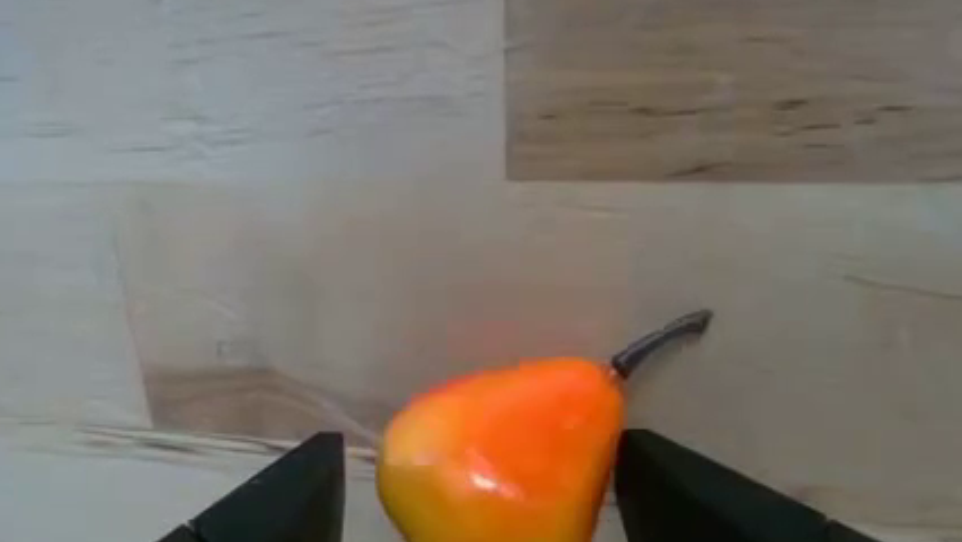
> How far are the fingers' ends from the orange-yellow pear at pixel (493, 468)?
1.7 centimetres
